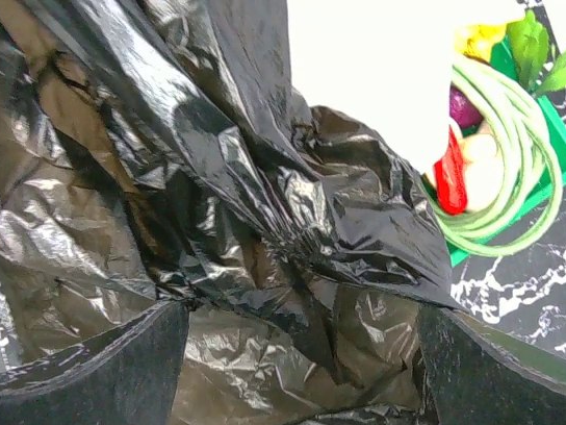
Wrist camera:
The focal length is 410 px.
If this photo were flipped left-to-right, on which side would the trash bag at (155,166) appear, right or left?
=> right
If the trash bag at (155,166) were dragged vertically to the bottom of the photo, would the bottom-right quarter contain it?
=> no
